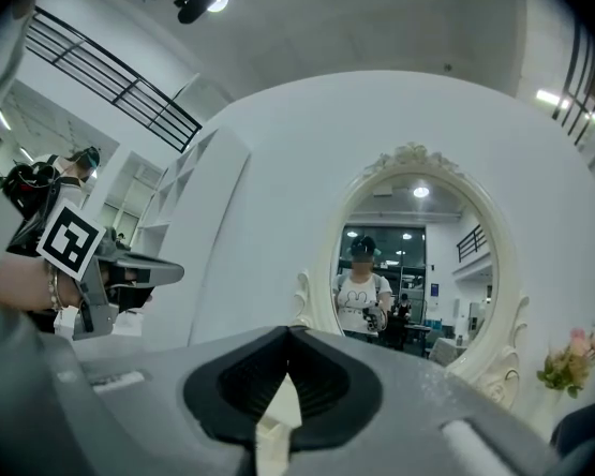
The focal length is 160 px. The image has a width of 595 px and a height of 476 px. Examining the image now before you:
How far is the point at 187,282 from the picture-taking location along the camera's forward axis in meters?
0.646

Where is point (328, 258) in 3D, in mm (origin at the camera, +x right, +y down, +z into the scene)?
(89, 59, 455)

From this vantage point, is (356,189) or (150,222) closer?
(356,189)

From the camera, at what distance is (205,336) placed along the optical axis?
1.947 feet

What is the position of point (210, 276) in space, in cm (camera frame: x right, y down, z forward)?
(-42.1, 18.4, 71.1)

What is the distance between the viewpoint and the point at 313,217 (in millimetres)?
567

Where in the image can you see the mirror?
[416, 258]

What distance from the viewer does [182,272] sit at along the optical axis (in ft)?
0.656

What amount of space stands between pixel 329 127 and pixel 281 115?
21.19 inches

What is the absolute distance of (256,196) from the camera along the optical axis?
2.509 ft

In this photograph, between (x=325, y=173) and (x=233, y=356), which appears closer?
(x=233, y=356)

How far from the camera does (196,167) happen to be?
2.232 ft

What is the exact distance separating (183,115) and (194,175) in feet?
11.522

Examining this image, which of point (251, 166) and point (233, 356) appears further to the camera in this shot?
point (251, 166)

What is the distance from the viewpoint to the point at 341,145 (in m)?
0.639

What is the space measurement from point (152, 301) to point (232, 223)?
20.23 inches

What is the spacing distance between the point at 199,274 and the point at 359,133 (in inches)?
38.99

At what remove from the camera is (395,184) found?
0.474m
